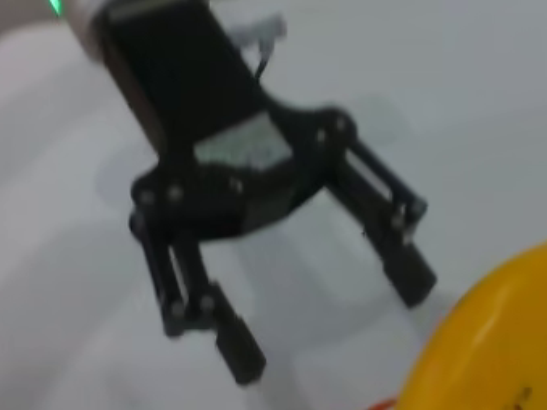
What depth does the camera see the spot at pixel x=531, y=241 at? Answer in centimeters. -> 46.5 cm
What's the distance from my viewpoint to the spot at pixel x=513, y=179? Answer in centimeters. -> 50.1 cm
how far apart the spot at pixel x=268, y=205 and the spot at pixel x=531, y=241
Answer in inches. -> 7.4 in
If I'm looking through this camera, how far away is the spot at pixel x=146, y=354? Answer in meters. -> 0.437 m
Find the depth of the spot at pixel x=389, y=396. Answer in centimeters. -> 40.2 cm
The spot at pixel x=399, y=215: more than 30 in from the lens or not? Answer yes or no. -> No
